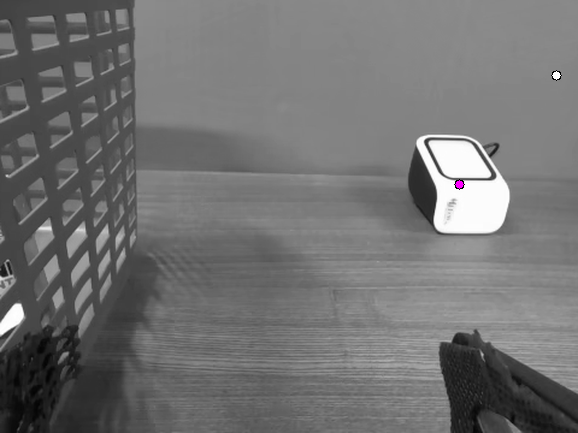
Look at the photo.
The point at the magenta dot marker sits forty-seven centimetres from the camera.
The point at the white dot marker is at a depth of fifty-eight centimetres.
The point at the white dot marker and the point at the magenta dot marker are twenty-seven centimetres apart.
